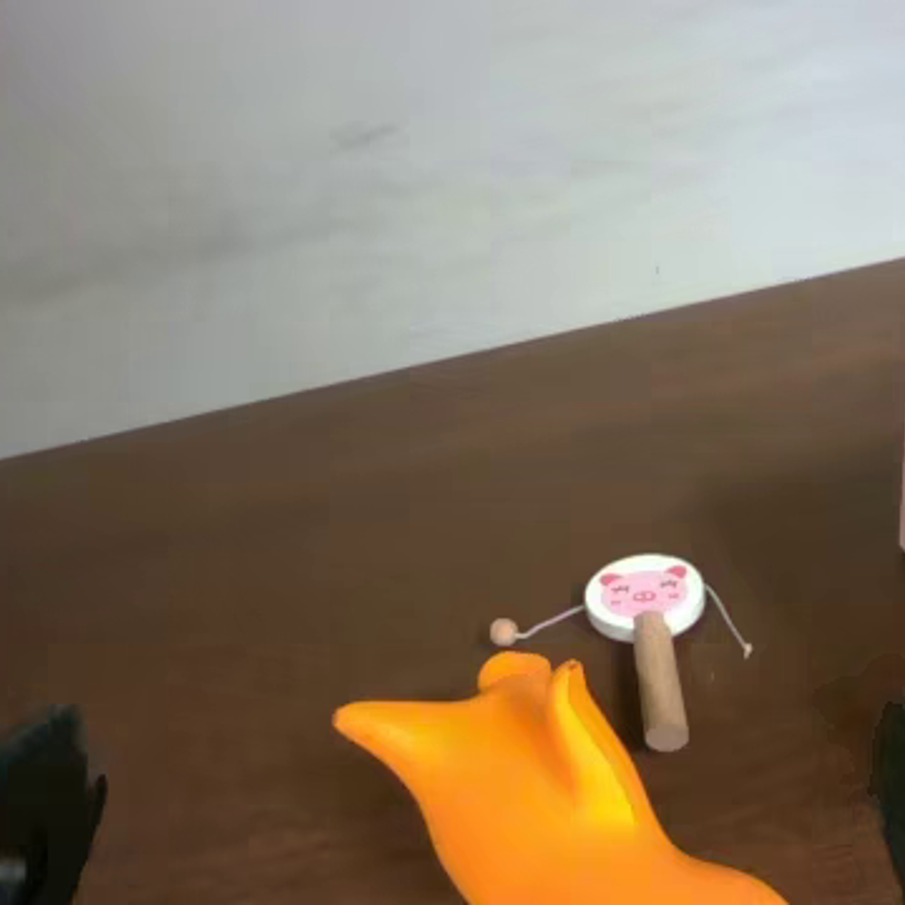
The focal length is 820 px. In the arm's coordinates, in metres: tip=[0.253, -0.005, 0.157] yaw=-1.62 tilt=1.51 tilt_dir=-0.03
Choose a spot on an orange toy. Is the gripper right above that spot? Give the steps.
Orange toy: pixel (509, 762)
Spot straight below the gripper: below the image
Error right in the image ≈ -0.017 m
Error up in the image ≈ 0.086 m
Image right, in the arm's axes = (cos(yaw), sin(yaw)) = (cos(-1.62), sin(-1.62)) = (-0.049, -0.999)
Image up, in the arm's axes = (-sin(yaw), cos(yaw)) = (0.999, -0.049)
Move = error right × image right + error up × image up = -0.017 × (-0.049, -0.999) + 0.086 × (0.999, -0.049) = (0.087, 0.013) m
New position = tip + move = (0.253, -0.005) + (0.087, 0.013) = (0.340, 0.008) m
Length of the move = √(0.087² + 0.013²) = 0.088 m
Lined up (within 0.02 m)? 0.088 ≥ 0.02, so no
